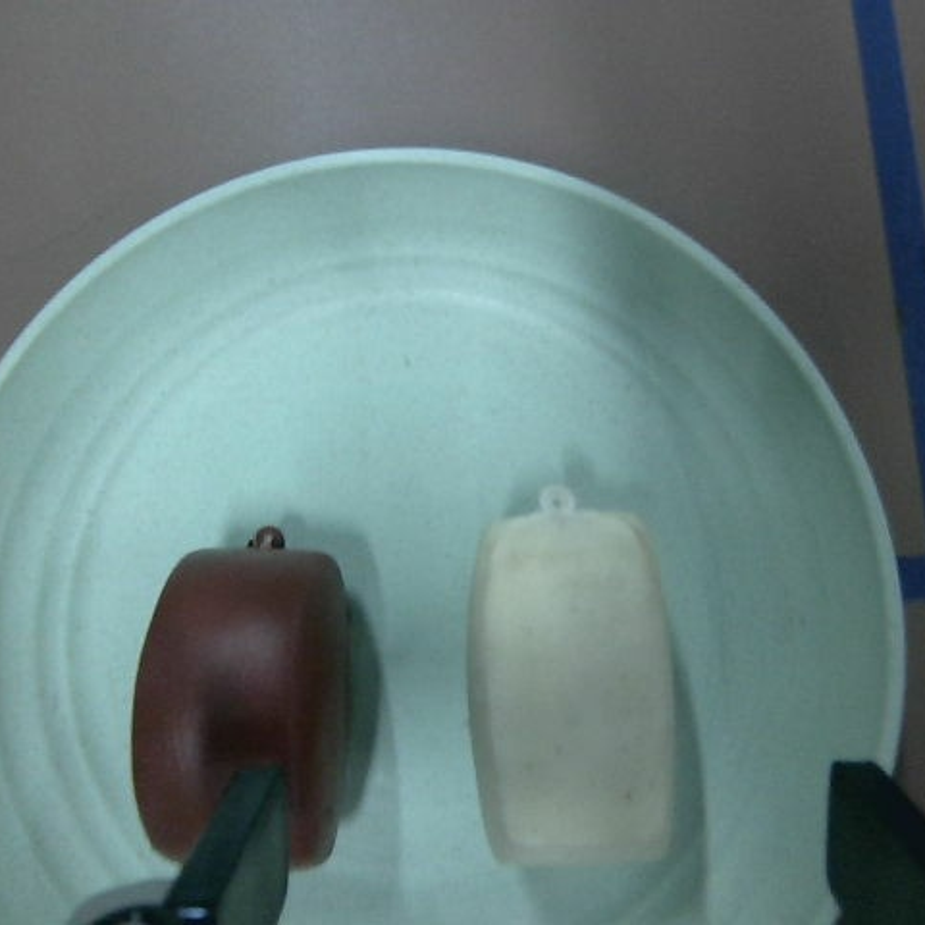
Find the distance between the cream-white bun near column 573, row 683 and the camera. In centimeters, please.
15.6 cm
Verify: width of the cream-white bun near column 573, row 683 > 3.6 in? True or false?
false
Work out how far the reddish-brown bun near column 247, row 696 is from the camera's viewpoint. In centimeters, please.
16.3 cm
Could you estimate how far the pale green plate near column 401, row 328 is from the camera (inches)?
8.2 in
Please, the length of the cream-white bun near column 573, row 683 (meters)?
0.079 m
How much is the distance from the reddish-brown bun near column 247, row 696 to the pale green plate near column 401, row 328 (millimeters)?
90 mm
